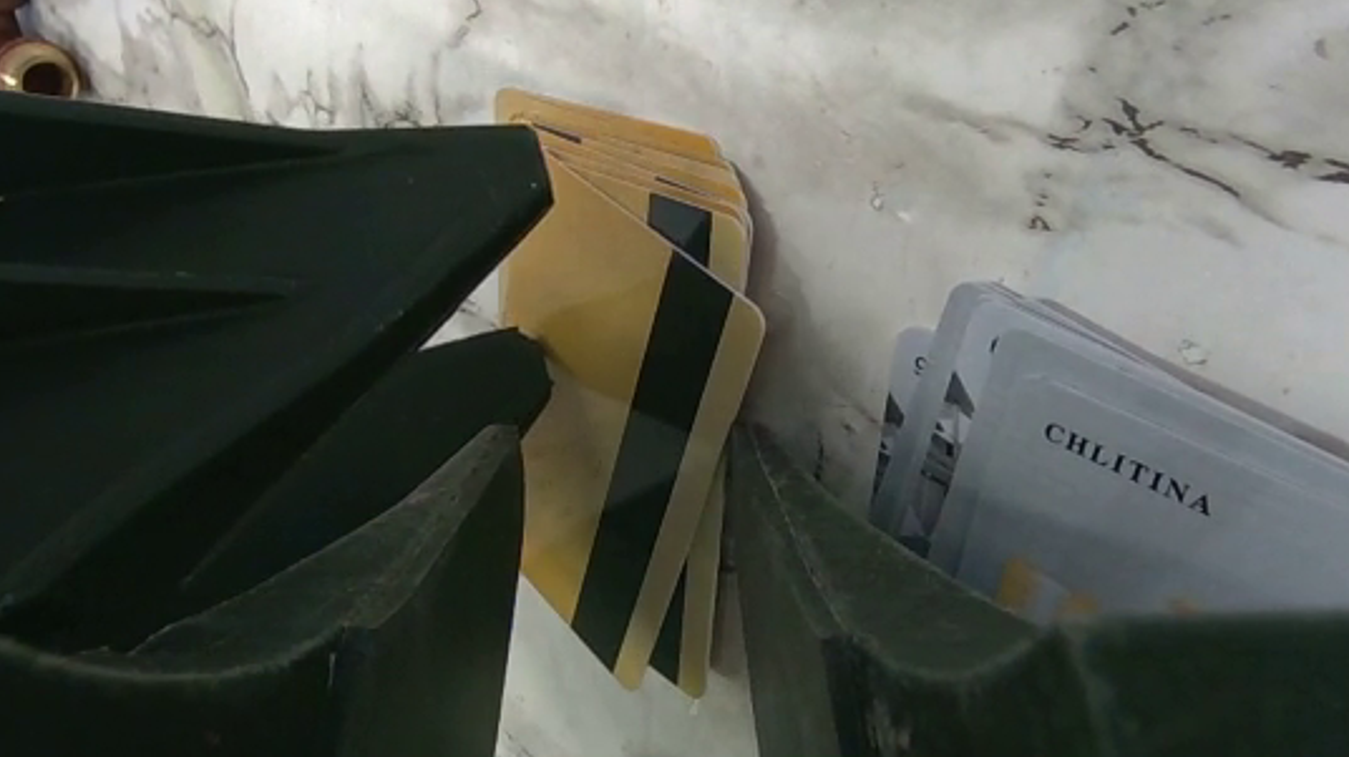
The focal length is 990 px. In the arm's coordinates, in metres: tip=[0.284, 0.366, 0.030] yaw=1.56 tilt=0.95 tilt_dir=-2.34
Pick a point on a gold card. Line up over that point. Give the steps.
Gold card: at (650, 343)
Where the gripper would land: (673, 429)
Gap right in the image ≈ -0.005 m
Gap up in the image ≈ 0.014 m
Image right, in the arm's axes = (cos(yaw), sin(yaw)) = (cos(1.56), sin(1.56)) = (0.011, 1.000)
Image up, in the arm's axes = (-sin(yaw), cos(yaw)) = (-1.000, 0.011)
Move = gap right × image right + gap up × image up = -0.005 × (0.011, 1.000) + 0.014 × (-1.000, 0.011) = (-0.014, -0.005) m
Goal = tip + move = (0.284, 0.366) + (-0.014, -0.005) = (0.270, 0.361) m
Distance to move = √((-0.014)² + (-0.005)²) = 0.015 m
Lined up before moving (within 0.02 m)? 0.015 < 0.02, so yes
